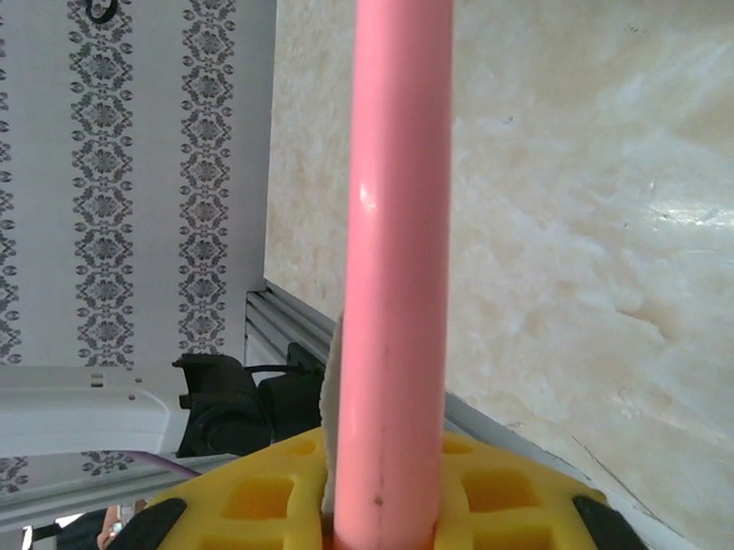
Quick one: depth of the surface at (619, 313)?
about 0.20 metres
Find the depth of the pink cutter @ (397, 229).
about 0.06 metres
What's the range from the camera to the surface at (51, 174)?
about 0.57 metres
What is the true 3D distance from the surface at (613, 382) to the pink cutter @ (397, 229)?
about 0.19 metres
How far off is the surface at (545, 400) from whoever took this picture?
about 0.24 metres
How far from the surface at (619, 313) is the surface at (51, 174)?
about 0.66 metres
